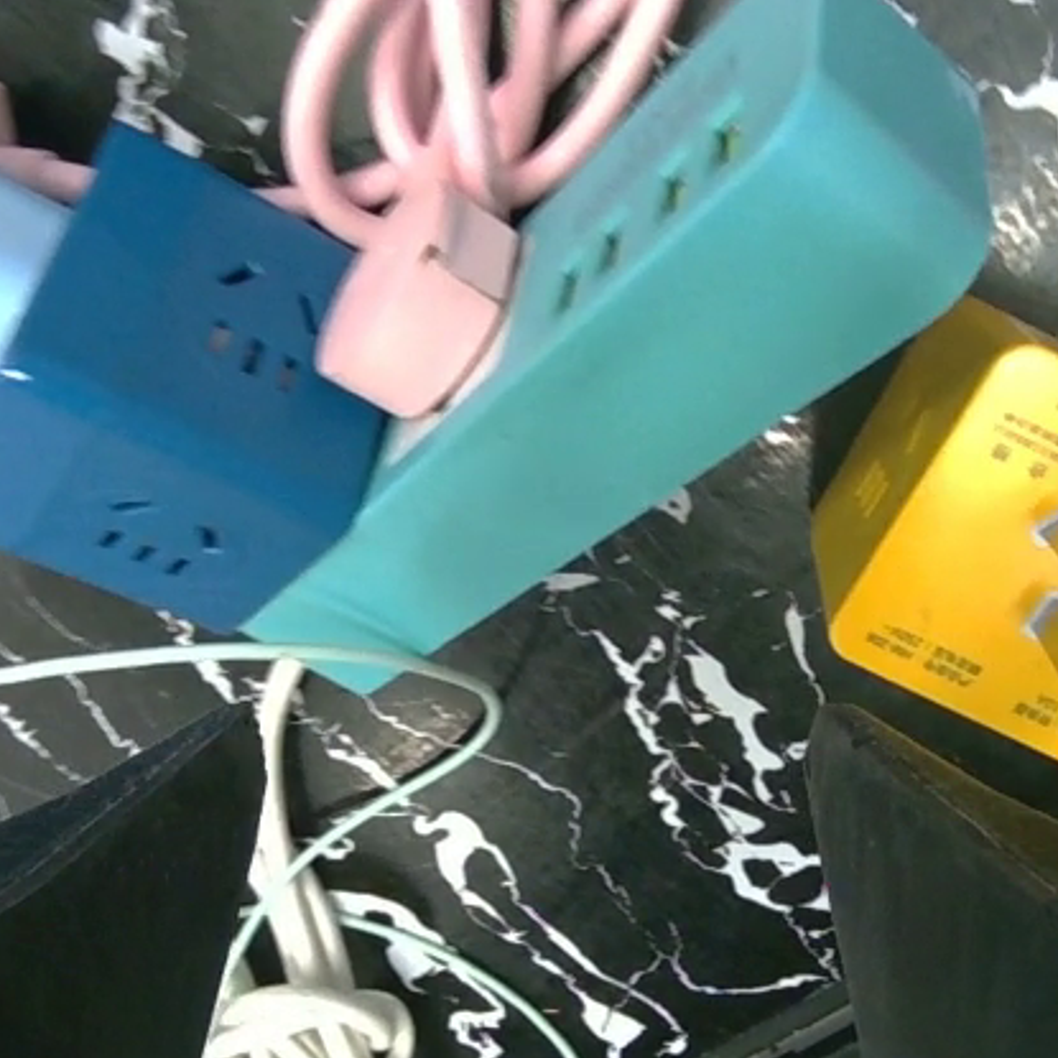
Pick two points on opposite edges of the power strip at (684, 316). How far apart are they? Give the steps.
Actual size ≈ 13.5 cm
Opposite edges: (367, 646), (937, 55)
Size in pixels = √((937 − 367)² + (646 − 55)²) = 821 px
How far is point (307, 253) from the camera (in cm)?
20.0
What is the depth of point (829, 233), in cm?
12.8
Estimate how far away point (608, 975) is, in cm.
31.6
